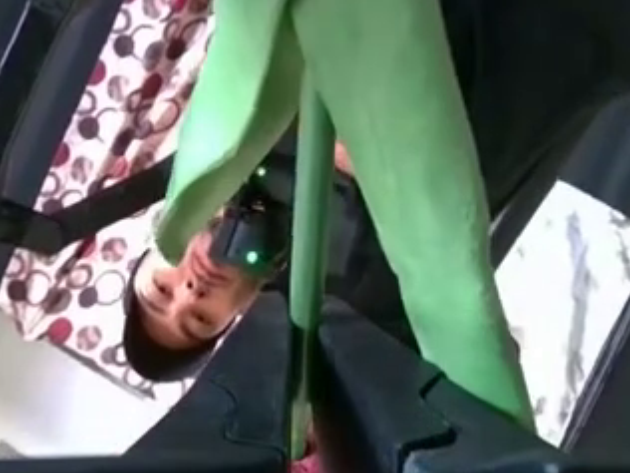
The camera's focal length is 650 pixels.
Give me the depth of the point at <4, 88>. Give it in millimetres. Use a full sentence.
From the viewpoint of this photo, the point at <4, 88> is 578 millimetres away.
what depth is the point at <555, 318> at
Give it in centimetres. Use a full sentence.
The z-distance from the camera to the point at <555, 318> is 196.3 centimetres.
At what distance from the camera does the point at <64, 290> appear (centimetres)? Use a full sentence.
The point at <64, 290> sits 214.0 centimetres from the camera.
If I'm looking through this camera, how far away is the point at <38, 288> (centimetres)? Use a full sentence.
The camera is separated from the point at <38, 288> by 214.6 centimetres.
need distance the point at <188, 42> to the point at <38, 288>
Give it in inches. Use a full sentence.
From the point at <188, 42> to the point at <38, 288> it is 38.9 inches.
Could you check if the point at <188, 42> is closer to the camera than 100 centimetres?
No
